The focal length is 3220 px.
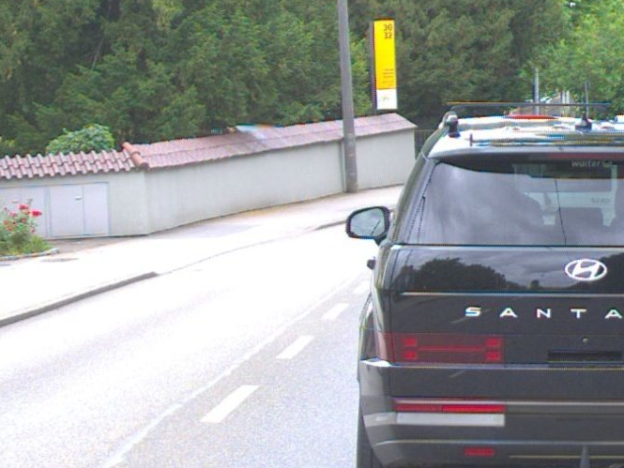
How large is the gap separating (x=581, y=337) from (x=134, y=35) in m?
62.4

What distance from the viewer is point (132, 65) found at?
72729 millimetres

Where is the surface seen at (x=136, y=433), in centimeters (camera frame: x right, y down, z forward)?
(-100, 113, 1851)

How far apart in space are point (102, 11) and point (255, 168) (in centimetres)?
491

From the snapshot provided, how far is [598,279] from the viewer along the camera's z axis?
12330 millimetres

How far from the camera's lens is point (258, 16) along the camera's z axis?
2956 inches

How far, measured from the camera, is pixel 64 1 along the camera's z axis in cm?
7367

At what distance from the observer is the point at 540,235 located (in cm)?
1313

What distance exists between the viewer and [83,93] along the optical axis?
253ft

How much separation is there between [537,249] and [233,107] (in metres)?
61.1

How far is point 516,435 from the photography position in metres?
12.5

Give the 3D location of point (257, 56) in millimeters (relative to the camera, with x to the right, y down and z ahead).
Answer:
(-1239, -4026, 73597)

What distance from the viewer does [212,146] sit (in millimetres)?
70549

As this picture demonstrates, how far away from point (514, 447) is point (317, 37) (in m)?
64.8

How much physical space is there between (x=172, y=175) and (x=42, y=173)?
265 centimetres

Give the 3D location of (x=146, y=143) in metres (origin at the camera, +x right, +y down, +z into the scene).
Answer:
(-3.75, -2.03, 73.52)

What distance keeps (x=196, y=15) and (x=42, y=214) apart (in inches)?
518

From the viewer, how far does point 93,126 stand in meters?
73.4
